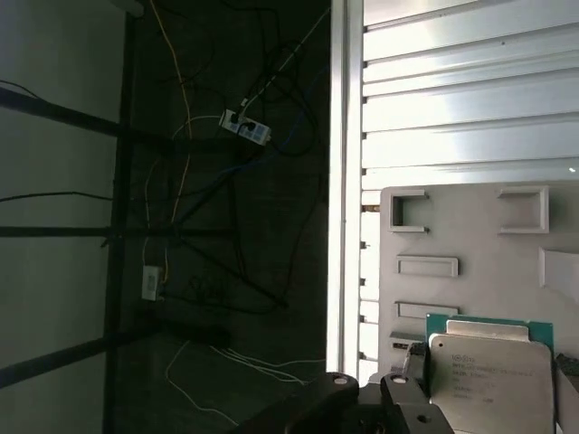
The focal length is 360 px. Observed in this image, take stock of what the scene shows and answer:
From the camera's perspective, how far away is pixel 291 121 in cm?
121.2

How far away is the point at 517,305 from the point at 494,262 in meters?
0.037

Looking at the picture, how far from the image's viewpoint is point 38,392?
1.273 meters

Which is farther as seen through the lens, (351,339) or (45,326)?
(45,326)

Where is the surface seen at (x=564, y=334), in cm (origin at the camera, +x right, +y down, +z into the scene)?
(21.4, 8.5, 27.4)

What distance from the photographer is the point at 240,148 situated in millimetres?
1289

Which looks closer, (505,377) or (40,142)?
(505,377)

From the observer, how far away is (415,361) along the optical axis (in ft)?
0.411

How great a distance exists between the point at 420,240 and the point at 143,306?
1402mm

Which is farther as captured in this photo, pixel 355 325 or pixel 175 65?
pixel 175 65

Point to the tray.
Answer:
(470, 235)

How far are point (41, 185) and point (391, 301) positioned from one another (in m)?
1.303

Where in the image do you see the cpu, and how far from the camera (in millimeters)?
(493, 384), 122 millimeters

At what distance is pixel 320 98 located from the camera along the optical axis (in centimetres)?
117.4

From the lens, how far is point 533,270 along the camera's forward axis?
11.00 inches

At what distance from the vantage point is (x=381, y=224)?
324 mm

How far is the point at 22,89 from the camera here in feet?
3.816

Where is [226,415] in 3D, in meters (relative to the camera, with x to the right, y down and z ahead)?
(-0.224, 0.699, 1.299)

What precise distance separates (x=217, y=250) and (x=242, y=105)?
0.534m
